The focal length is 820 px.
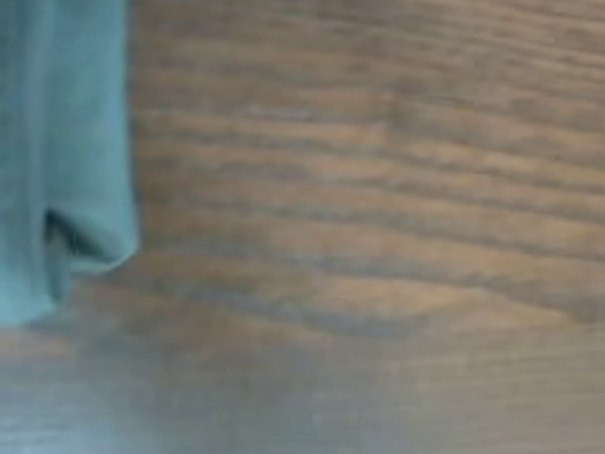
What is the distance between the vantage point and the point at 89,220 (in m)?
0.232

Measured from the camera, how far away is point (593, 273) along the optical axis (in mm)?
290

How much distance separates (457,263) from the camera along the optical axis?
279mm

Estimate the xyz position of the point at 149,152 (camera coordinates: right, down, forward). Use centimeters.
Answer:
(-4.3, -2.2, 25.8)

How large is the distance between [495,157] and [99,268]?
13.3 cm

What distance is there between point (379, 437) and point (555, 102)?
13.4 centimetres

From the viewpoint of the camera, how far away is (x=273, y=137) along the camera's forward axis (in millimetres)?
266

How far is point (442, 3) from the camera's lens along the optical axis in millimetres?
279

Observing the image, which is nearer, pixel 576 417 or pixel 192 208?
pixel 192 208

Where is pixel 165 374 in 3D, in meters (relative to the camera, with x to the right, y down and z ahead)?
(-0.039, 0.044, 0.258)

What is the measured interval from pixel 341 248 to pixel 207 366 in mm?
55

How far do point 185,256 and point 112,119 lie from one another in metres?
0.048

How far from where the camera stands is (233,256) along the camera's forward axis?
10.34 inches

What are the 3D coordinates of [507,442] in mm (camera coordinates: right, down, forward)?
(72, 76, 281)

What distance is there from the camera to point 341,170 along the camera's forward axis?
27.0cm

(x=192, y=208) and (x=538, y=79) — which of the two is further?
(x=538, y=79)

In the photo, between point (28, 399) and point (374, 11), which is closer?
point (28, 399)

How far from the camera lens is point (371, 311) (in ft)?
0.892

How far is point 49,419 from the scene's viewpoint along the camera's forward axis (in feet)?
0.825

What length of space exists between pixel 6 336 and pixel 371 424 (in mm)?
111

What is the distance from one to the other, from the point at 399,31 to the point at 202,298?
0.108m
